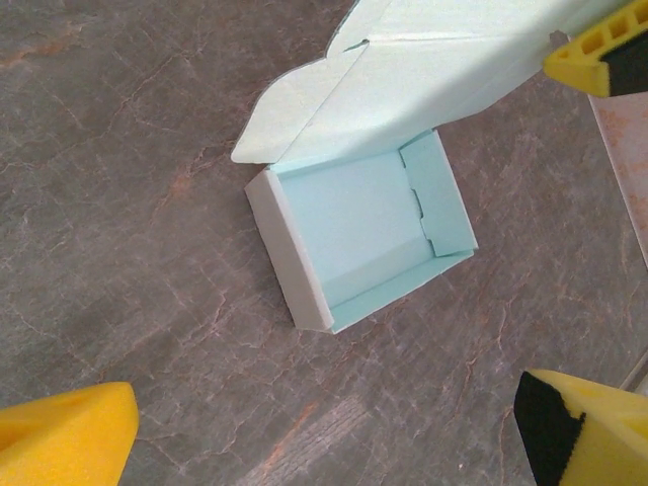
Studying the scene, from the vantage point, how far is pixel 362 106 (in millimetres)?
208

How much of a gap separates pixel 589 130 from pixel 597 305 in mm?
234

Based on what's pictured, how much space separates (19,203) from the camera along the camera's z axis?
0.664 feet

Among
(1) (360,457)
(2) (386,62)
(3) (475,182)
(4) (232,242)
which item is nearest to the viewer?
(2) (386,62)

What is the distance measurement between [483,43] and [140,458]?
276mm

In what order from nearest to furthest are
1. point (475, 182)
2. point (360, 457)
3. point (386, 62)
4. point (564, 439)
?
point (564, 439), point (386, 62), point (360, 457), point (475, 182)

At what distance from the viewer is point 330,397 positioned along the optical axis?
275 millimetres

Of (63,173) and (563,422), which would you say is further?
(63,173)

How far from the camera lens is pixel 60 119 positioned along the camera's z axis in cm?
21.7

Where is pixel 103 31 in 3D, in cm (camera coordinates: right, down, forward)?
(-12.8, -12.7, 23.5)

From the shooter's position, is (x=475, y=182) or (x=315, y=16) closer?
(x=315, y=16)

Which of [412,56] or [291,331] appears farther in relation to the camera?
[291,331]

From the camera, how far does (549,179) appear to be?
1.500ft

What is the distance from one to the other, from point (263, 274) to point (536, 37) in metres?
0.21

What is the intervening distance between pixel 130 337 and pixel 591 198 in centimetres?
54.4

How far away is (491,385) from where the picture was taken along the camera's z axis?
358 millimetres

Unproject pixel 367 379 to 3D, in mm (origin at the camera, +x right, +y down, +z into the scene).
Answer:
(35, 99, 292)

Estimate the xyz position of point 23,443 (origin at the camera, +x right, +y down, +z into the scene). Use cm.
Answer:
(-4.8, 3.3, 6.5)

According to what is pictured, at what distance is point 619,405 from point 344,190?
0.25 metres

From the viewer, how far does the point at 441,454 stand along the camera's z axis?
317 mm

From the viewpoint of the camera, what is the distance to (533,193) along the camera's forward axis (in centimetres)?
43.6

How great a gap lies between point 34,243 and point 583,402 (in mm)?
236

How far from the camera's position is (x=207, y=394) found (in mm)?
235
